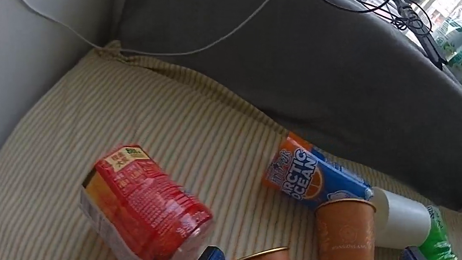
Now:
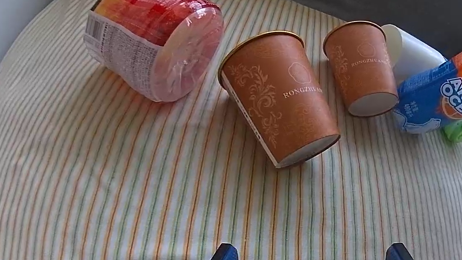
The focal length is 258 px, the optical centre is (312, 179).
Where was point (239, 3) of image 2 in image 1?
[234, 145]
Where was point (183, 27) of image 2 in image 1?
[177, 255]
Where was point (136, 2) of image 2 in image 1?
[128, 206]
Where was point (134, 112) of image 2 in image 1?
out of view
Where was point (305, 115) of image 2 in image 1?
out of view
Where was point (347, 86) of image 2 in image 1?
out of view
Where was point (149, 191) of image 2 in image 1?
out of view
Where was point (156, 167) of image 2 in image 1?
out of view
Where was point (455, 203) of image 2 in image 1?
out of view
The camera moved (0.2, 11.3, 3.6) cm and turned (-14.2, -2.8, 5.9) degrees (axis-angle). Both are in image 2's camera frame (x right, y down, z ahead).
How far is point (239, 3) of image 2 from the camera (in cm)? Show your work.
Match in image 1: (234, 145)
Lens distortion: too large to triangulate
Estimated depth ~ 26.3 cm
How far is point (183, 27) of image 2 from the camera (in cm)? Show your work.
Match in image 1: (177, 255)
Lens distortion: too large to triangulate
Estimated depth ~ 12.3 cm
